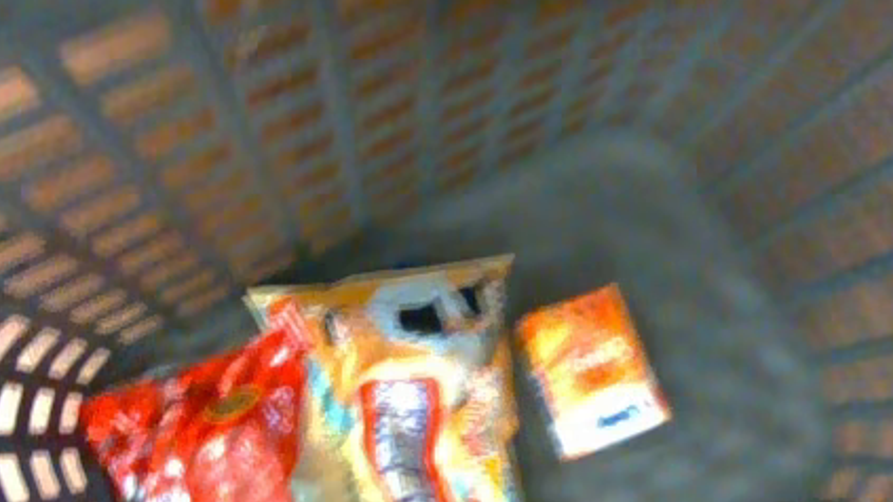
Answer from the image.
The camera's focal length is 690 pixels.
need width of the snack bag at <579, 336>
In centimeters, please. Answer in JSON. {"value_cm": 5.5}
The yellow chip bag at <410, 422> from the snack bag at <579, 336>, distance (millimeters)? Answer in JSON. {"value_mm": 95}
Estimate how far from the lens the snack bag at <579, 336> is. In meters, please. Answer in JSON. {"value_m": 0.342}
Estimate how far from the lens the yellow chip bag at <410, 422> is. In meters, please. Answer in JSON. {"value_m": 0.318}
